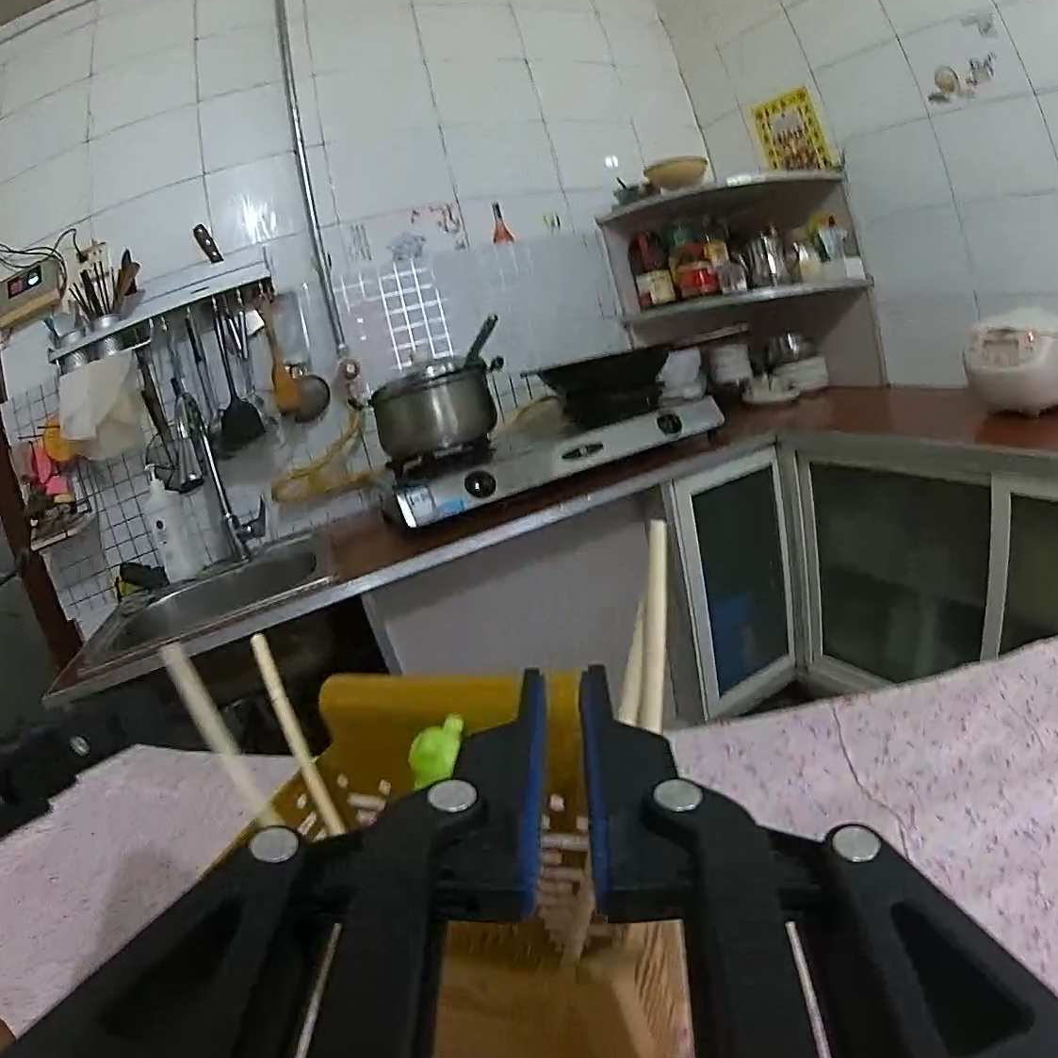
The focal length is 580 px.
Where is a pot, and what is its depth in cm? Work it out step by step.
Position in the image: (434, 408)
Edge pixels: (375, 422), (490, 393)
Size in pixels = sqrt((490 - 375)**2 + (422 - 393)**2) = 119 px
Actual size ~ 23.6 cm
Depth = focal length * actual size / size in pixels = 580 * 23.6 / 119 = 115.0 cm
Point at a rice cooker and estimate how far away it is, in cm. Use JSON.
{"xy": [1016, 353], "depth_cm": 80.8}
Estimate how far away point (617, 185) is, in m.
1.581
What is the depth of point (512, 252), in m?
1.480
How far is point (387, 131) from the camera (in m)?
1.252
